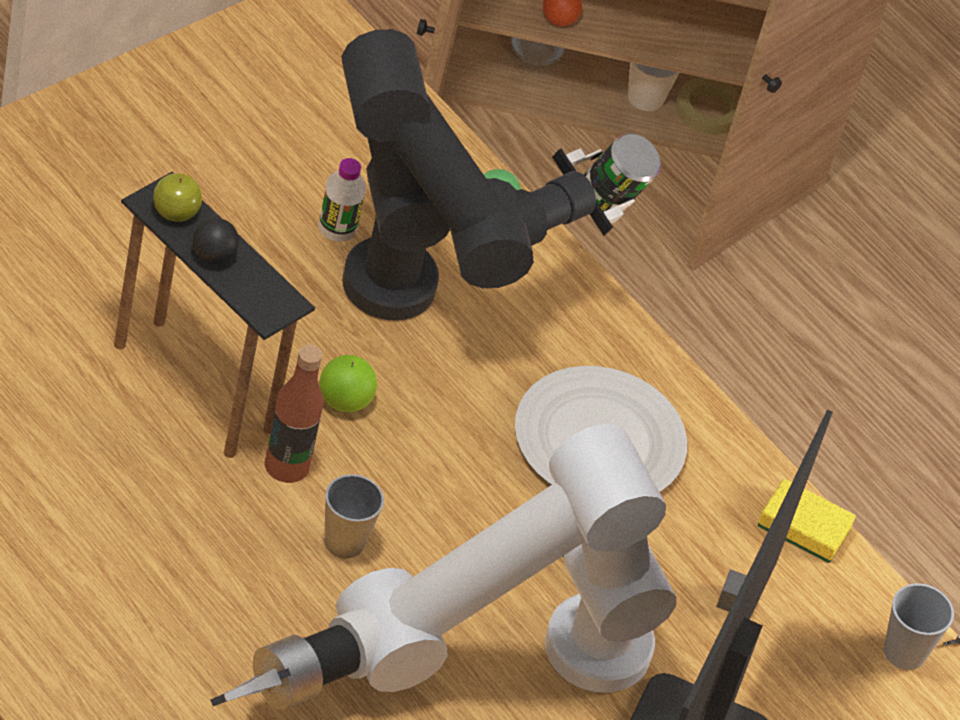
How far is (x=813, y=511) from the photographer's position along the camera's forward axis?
5.34 meters

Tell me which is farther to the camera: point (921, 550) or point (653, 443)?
point (921, 550)

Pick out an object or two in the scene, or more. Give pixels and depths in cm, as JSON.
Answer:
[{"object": "cup", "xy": [916, 625], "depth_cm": 525.2}, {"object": "bottle", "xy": [296, 420], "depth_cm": 516.2}]

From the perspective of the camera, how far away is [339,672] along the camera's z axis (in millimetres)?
4960

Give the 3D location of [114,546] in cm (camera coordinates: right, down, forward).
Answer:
(-46.9, 23.9, 514.8)

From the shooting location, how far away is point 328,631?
4972 mm

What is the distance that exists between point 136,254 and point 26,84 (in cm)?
136.5

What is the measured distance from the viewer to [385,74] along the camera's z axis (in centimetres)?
513.3

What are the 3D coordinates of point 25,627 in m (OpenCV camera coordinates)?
(-0.572, 0.337, 5.044)

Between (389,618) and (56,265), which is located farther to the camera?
(56,265)

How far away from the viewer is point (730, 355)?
658.6 centimetres

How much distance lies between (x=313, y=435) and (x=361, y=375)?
0.475 feet

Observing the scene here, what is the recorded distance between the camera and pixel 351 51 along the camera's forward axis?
518.2 cm

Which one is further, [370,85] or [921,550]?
[921,550]

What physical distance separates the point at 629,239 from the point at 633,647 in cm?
167.5

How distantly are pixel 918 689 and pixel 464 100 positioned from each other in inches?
76.39

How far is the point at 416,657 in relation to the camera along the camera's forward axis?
5.00 meters

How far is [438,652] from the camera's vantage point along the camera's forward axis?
16.434 ft
